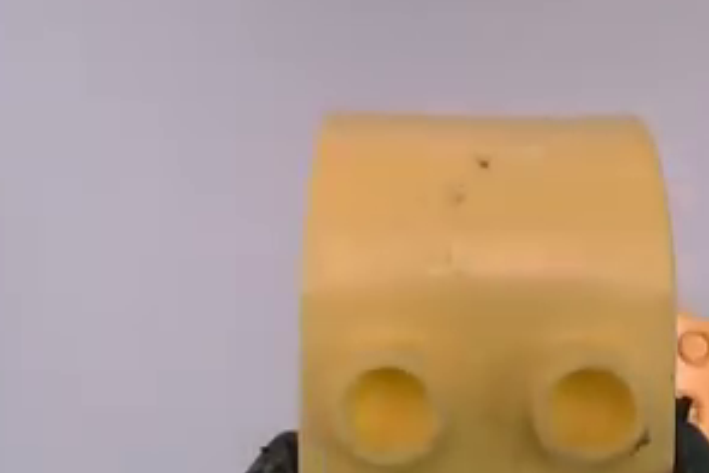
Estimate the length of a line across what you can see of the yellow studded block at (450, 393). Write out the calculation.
Physical size ≈ 3.2 cm
Edge pixels: (304, 392), (671, 395)
Size in pixels = √((671 − 304)² + (395 − 392)²) = 367 px
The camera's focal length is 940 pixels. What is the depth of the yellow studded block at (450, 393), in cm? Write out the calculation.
Distance from the camera = focal length × physical size / size in pixels = 940 × 3.2 / 367 = 8.2 cm
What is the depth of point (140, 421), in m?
0.269
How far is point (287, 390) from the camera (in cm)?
26.6
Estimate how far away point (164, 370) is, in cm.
27.2
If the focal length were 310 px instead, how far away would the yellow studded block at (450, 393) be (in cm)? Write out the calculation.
Distance from the camera = focal length × physical size / size in pixels = 310 × 3.2 / 367 = 2.7 cm
